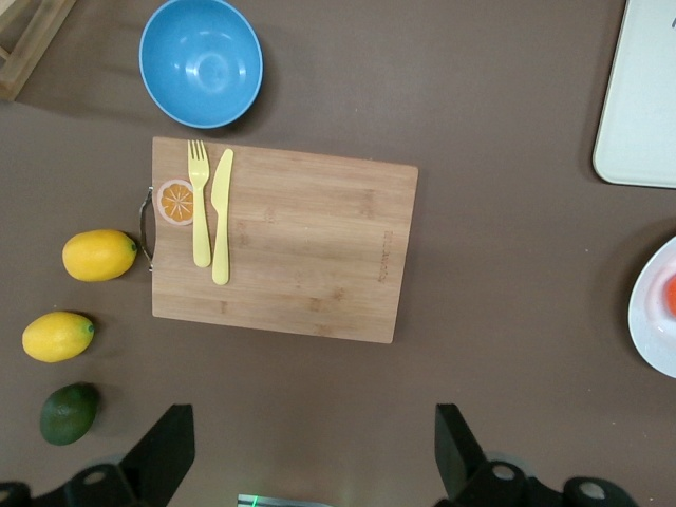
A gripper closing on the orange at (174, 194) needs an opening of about 0.05 m.
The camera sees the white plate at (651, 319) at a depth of 0.55 m.
